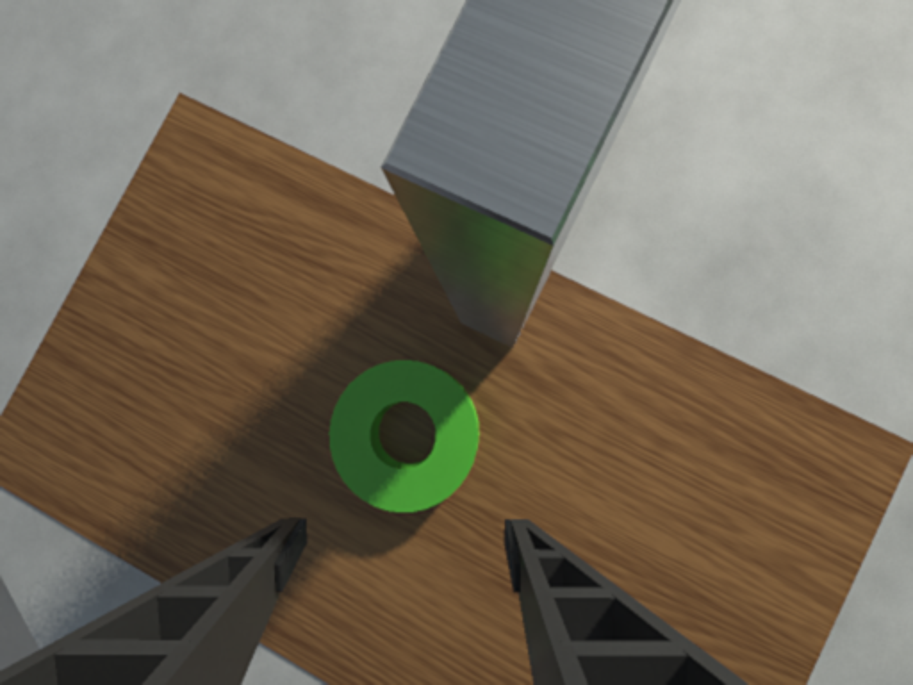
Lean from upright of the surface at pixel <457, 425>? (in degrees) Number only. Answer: 90
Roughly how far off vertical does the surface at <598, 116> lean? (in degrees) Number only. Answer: 89
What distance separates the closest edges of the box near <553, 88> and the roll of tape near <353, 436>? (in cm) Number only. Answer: 2.6
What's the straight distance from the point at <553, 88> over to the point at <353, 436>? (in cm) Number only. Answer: 20.1
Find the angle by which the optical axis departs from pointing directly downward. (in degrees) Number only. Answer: 7
